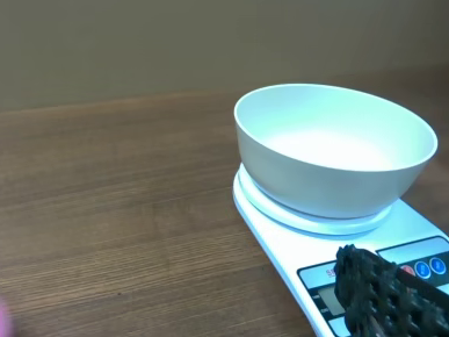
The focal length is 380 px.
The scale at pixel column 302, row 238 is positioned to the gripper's right.
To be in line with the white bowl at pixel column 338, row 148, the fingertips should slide 7.0 inches right.
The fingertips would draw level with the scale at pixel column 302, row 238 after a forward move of 6.7 inches.
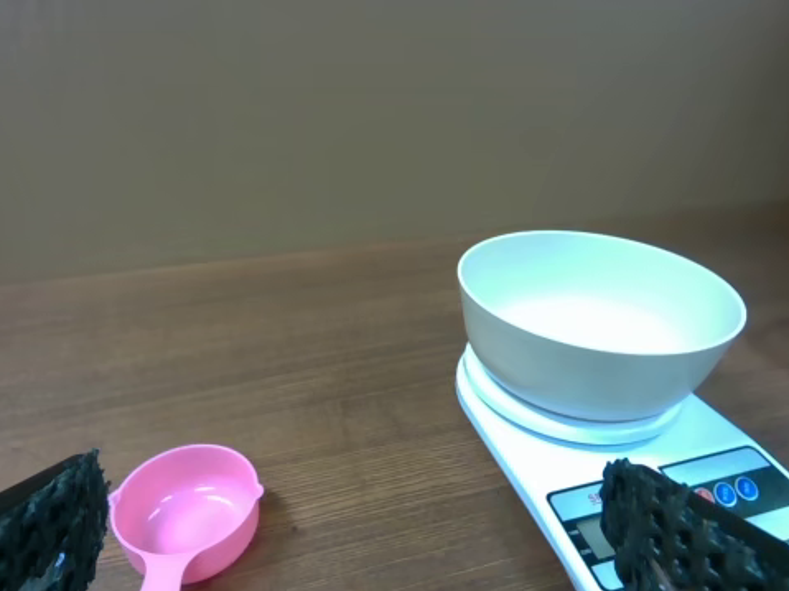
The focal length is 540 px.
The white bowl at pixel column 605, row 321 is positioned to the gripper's right.
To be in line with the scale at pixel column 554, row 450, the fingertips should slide 4.3 inches right.
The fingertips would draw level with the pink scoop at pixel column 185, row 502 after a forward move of 5.8 inches.
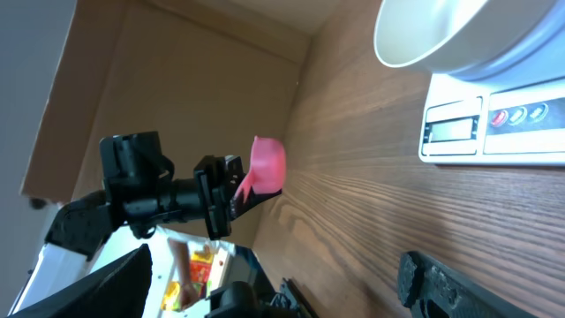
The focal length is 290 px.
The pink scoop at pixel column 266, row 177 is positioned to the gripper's left.
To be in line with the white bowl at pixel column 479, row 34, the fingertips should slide 5.7 inches right.
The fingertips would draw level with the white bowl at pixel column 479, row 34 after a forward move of 6.0 inches.
